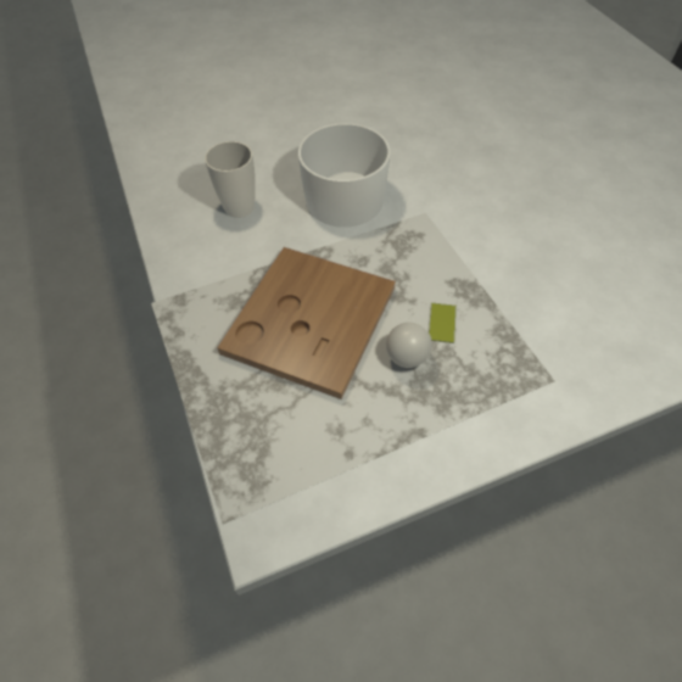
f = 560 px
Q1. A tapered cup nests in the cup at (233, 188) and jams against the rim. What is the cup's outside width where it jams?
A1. About 6.4 centimetres

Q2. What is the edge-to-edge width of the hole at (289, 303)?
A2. About 3.2 centimetres

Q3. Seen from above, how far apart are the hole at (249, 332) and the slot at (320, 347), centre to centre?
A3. About 9.6 centimetres

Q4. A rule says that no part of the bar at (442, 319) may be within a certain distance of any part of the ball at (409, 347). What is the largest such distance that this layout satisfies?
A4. About 1.8 centimetres

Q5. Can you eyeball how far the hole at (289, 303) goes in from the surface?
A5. About 0.7 centimetres

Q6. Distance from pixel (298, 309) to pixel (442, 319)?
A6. About 19.3 centimetres

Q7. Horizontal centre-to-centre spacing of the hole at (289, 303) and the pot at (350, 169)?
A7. About 23.5 centimetres

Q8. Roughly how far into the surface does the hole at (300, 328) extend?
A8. About 1.1 centimetres

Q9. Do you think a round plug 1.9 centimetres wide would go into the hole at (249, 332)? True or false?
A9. True

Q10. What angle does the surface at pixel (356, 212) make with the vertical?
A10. About 5°

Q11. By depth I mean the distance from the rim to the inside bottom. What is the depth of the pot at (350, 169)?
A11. About 8.4 centimetres

